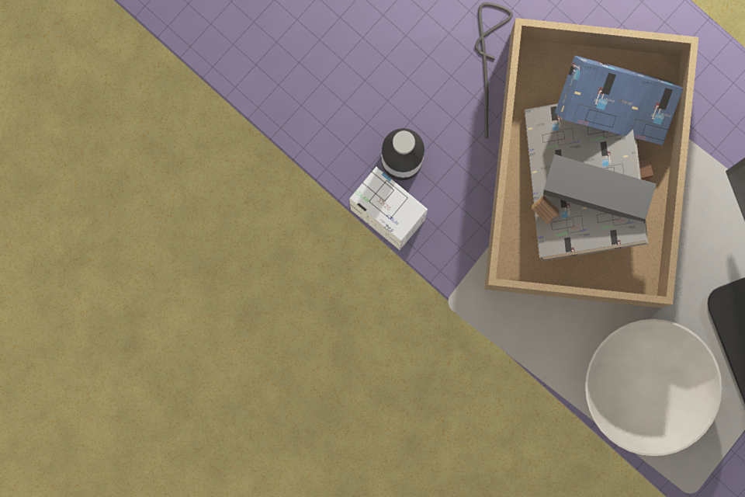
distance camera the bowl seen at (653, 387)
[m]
Maybe 3.43 metres.
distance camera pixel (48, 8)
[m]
Maybe 4.29 metres.
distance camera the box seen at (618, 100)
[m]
Maybe 3.36 metres.
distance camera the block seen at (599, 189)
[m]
Maybe 3.34 metres.
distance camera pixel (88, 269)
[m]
Maybe 4.26 metres.
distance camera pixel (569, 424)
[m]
Maybe 4.24 metres.
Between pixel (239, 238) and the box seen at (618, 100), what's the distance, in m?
Estimated: 1.09 metres.
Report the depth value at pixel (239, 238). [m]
Looks like 4.26 metres.
